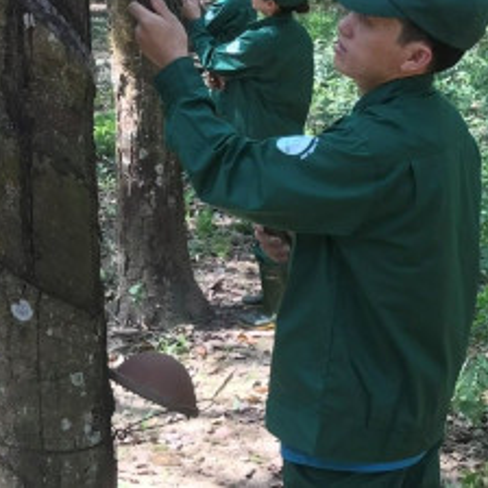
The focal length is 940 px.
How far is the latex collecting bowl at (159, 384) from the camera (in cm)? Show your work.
Edges: (109, 369), (199, 412)
Physical size ≈ 24.2 cm
Size in the image = √((199 − 109)² + (412 − 369)²) = 100 px
Distance = focal length × physical size / size in the image = 940 × 24.2 / 100 = 227.5 cm
